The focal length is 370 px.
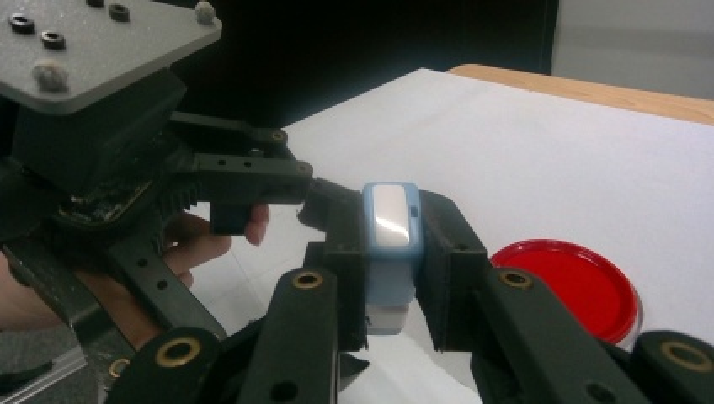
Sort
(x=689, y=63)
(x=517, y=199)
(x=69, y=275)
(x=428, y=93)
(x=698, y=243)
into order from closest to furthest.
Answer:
(x=69, y=275) → (x=698, y=243) → (x=517, y=199) → (x=428, y=93) → (x=689, y=63)

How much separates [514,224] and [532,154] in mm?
102

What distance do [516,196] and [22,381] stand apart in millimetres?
1424

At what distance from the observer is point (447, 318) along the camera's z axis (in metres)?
0.08

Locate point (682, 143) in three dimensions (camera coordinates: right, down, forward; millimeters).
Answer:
(270, -49, 300)

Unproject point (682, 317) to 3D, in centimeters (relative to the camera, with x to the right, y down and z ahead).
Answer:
(16.8, 5.9, 18.6)

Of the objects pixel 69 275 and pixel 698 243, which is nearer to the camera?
pixel 69 275

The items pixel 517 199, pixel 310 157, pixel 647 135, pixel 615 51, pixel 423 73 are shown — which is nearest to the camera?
pixel 517 199

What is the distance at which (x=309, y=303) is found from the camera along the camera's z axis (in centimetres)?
6.2

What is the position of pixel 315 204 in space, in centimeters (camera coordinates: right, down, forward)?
(-1.7, 0.1, 15.4)

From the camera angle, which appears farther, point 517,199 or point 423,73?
point 423,73

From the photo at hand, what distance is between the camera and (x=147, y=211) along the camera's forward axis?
0.407ft

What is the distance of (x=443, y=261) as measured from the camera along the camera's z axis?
76mm

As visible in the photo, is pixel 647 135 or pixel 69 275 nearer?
pixel 69 275

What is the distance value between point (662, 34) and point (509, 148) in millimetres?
1430

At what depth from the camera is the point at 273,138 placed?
0.522 feet

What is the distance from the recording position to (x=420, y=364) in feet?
0.64

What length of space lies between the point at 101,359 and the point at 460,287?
0.09 metres

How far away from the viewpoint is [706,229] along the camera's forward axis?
226mm

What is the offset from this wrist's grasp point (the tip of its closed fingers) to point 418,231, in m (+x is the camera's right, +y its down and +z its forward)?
(0.006, -0.001, -0.023)

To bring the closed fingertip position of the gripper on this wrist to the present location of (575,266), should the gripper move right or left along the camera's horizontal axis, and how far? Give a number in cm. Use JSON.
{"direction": "right", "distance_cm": 11.7}

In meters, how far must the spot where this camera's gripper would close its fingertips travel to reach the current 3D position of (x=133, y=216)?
0.08

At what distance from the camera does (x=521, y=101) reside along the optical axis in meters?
0.42

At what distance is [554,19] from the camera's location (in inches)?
57.17

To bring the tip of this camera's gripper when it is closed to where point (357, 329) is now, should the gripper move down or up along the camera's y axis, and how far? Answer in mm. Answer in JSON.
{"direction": "down", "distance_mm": 19}

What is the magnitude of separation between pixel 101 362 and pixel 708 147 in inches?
16.00
